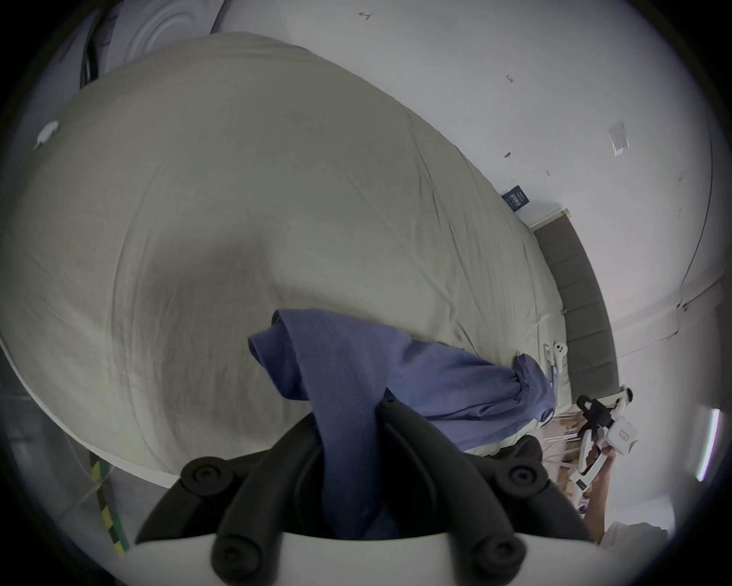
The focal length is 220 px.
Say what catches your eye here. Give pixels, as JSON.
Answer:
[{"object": "blue cloth", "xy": [435, 376]}]

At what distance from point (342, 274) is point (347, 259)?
2.1 cm

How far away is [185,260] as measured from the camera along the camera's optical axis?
0.474ft

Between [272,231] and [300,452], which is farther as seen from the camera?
[272,231]

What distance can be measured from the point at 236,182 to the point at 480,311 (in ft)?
1.455

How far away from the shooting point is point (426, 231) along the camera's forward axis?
36.0 cm

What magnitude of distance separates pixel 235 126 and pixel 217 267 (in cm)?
22.8

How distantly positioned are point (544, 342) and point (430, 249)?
2.242 feet

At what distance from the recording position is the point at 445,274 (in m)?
0.351

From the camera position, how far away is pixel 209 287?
15.3cm

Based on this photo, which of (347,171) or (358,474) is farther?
(347,171)

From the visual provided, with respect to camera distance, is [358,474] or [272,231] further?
[272,231]

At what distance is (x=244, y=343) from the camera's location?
157 mm

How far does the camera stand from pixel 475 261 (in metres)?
0.438

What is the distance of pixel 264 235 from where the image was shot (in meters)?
0.199

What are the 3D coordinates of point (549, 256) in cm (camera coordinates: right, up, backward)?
(113.8, 23.2, -102.2)

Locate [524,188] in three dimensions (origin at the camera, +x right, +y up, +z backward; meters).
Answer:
(0.981, 0.653, -1.007)

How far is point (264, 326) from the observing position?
0.560 feet
